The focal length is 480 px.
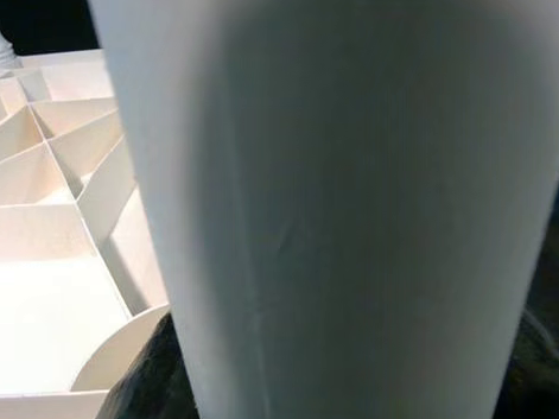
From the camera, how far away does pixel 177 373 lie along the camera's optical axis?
2.51 inches

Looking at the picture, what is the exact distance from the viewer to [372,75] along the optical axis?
0.042 meters

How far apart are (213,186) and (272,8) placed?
0.059 ft

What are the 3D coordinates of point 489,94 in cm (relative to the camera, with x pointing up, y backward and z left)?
(1.0, -4.4, -1.9)

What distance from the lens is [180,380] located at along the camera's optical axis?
0.206 feet

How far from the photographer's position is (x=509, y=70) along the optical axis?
4.4 cm

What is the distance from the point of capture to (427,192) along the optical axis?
4.7 cm

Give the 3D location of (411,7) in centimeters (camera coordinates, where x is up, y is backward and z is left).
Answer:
(1.7, -4.0, -1.1)

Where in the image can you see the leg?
(351, 216)

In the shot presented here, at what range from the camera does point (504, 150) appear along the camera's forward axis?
0.047 meters

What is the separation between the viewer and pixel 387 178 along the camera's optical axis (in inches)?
1.80

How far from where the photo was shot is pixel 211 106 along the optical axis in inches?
1.80
